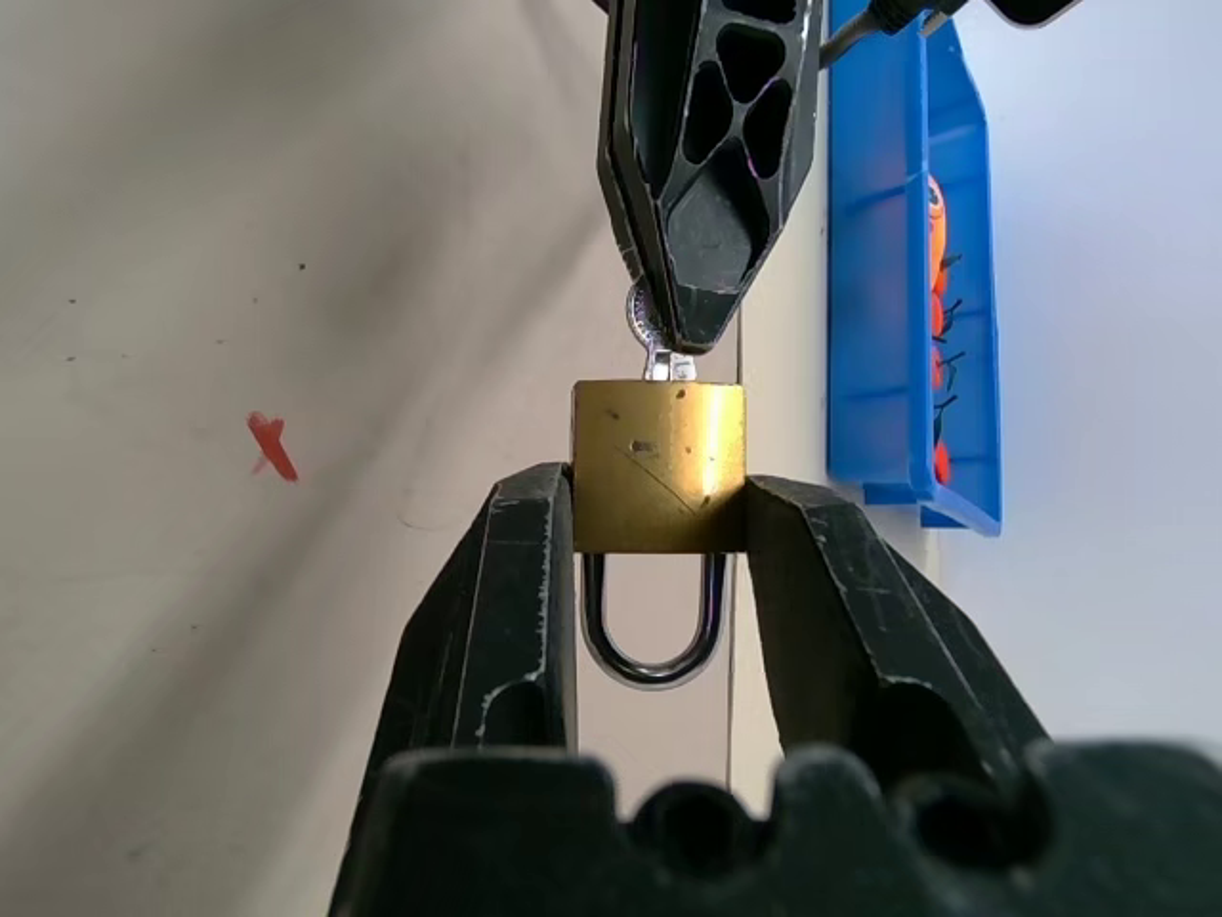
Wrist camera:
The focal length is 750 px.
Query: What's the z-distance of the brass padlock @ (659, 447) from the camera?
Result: Approximately 4.0 inches.
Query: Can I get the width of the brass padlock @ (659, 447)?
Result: Approximately 0.9 inches.
